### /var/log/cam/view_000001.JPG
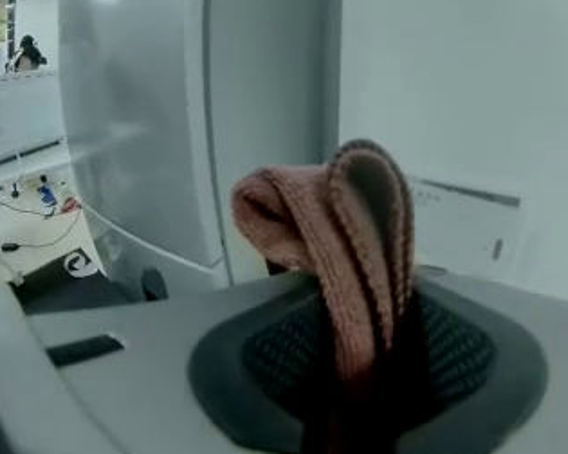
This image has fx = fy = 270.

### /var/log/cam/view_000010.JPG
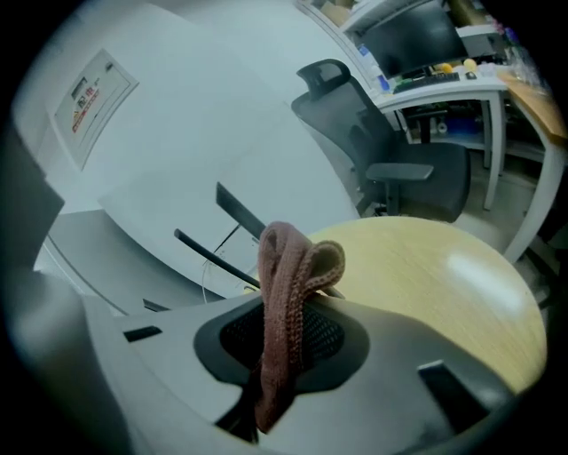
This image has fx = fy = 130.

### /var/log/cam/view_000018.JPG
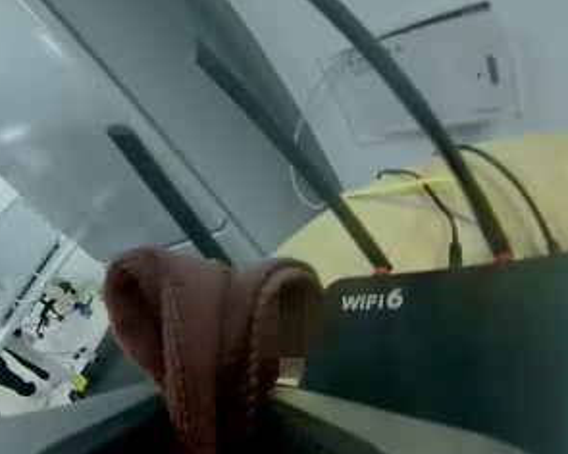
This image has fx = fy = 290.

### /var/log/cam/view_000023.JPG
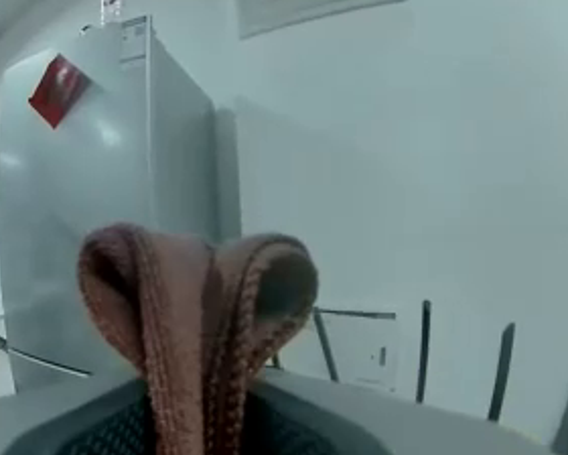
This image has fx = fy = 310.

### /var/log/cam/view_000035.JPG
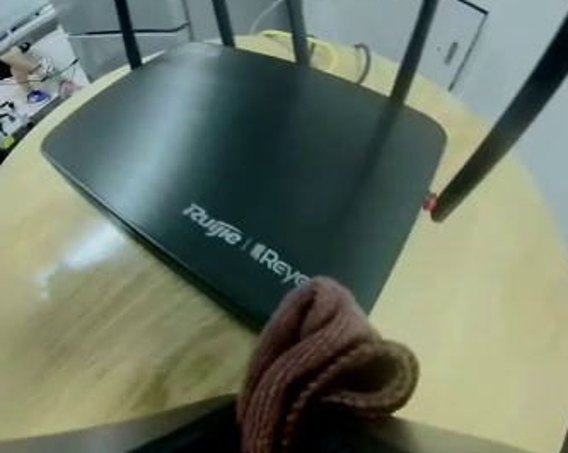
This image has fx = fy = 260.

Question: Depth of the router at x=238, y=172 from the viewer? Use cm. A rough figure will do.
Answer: 13

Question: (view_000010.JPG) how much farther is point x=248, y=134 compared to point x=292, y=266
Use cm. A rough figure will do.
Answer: 38

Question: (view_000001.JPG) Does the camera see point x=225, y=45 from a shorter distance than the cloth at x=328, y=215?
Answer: no

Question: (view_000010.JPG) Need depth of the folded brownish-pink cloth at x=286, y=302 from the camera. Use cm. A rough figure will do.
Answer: 7

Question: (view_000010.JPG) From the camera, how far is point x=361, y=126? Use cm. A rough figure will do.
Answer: 54

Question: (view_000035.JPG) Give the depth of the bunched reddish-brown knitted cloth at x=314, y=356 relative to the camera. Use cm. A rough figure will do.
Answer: 8

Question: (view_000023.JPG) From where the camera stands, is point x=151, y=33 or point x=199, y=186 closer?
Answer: point x=151, y=33

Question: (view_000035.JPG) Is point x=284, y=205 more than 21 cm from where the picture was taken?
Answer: no

